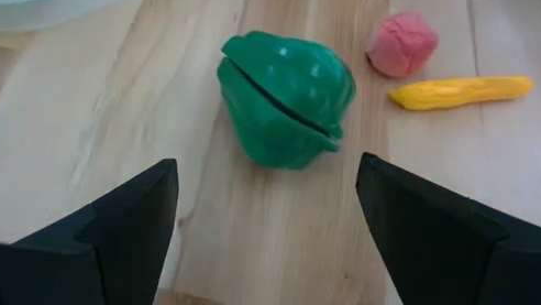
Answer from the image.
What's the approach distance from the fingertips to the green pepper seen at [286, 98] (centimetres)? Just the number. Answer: 1.7
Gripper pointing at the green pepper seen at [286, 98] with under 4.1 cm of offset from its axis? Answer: yes
